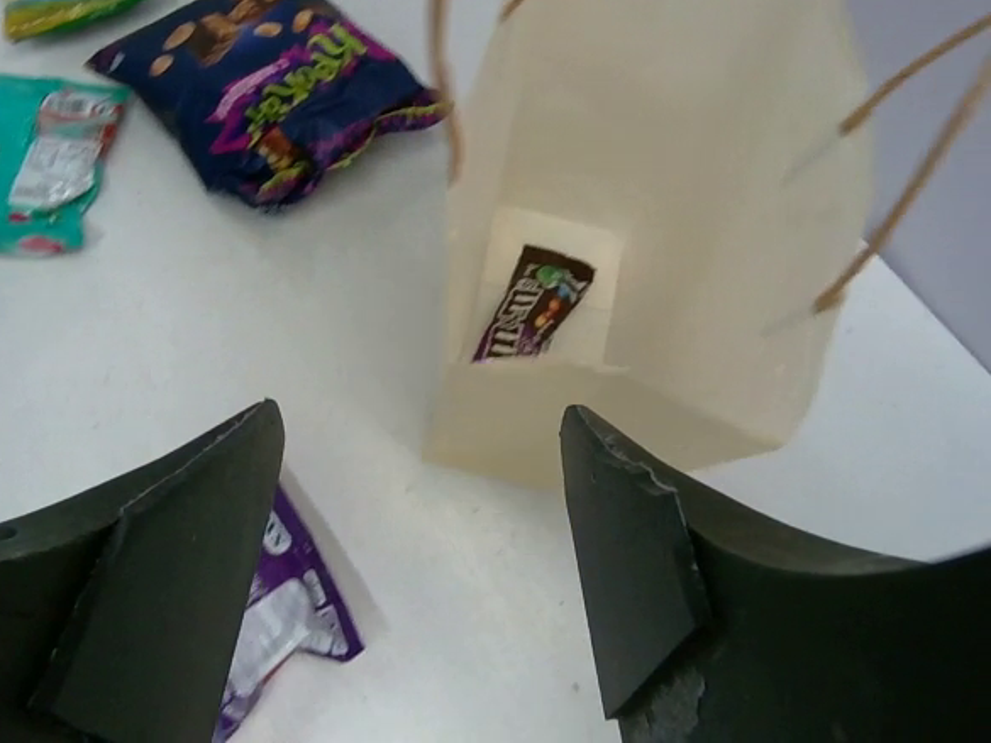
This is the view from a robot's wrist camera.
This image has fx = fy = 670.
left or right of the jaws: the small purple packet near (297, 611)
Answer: left
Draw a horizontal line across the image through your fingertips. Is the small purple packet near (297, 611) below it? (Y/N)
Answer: Y
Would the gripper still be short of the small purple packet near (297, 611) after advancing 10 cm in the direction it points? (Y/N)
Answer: N
